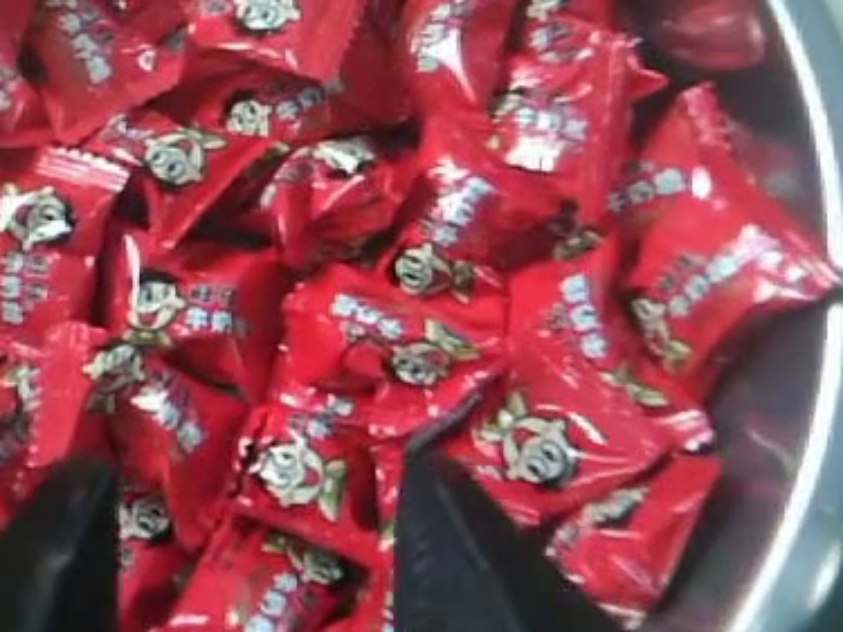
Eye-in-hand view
1. Turning the photo upside down by flipping it top to bottom, on which side would the steel bowl at (839, 194) appear, left or right? Answer in JSON.
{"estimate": "right"}
2. If the robot turned its wrist camera as little as possible so that the steel bowl at (839, 194) ended up dead centre, would it turn right or left? Answer in JSON.
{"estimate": "right"}
3. If the red candies at (221, 194) were pushed sideways toward the image's nearest edge, would it go right or left? Answer in JSON.
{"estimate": "left"}
4. In a per-half count of items, which half's total, right or left, does the red candies at (221, 194) not add to? Answer in JSON.
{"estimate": "right"}
